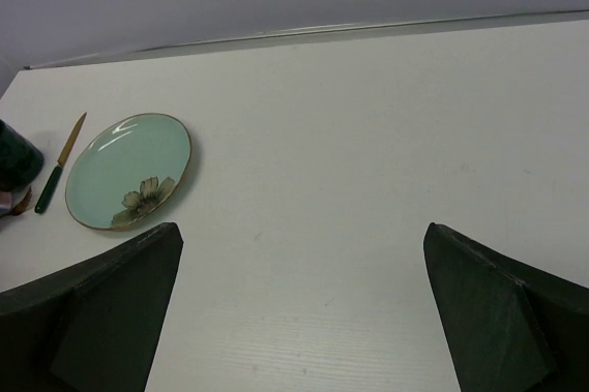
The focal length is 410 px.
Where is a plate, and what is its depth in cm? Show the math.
Location: (128, 171)
Edges: (78, 222), (179, 121)
Size in pixels = √((179 − 78)² + (222 − 121)²) = 143 px
Actual size ≈ 20.1 cm
Distance = focal length × actual size / size in pixels = 410 × 20.1 / 143 = 57.6 cm
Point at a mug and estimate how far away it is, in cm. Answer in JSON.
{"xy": [3, 154], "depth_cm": 59.6}
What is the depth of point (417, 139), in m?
0.502
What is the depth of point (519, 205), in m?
0.427
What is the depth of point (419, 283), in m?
0.410
